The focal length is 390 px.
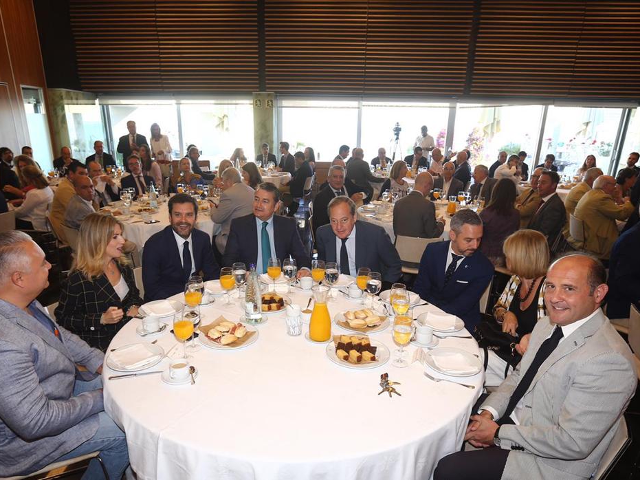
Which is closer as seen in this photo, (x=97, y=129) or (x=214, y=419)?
(x=214, y=419)

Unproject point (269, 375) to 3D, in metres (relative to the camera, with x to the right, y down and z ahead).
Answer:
(-0.24, 0.64, 1.85)

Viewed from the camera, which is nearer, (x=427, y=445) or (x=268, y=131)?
(x=427, y=445)

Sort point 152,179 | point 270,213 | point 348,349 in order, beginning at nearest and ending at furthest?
point 348,349, point 270,213, point 152,179

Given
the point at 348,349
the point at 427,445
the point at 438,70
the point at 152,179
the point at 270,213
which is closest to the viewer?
the point at 427,445

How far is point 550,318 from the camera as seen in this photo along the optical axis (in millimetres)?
1921

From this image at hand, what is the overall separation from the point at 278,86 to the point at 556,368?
10.6m

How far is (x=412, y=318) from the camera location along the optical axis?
238 cm

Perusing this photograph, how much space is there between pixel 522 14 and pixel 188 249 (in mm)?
10905

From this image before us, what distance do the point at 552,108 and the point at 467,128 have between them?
2.19m

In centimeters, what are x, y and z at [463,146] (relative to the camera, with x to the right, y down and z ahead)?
(421, -273, 1158)

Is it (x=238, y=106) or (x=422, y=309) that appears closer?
(x=422, y=309)

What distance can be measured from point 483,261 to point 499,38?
9.70 meters

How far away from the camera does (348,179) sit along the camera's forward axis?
25.8ft

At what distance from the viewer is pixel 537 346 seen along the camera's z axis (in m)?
2.08

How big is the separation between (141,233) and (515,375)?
14.0ft

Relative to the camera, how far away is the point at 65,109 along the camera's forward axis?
10.7 metres

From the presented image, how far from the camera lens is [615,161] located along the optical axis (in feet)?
36.5

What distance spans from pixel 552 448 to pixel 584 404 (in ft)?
0.78

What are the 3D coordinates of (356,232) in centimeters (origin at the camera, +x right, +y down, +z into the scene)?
(32, -7, 349)

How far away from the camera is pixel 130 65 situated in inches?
424

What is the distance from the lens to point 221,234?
508cm

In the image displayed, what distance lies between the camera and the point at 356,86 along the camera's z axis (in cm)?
1093
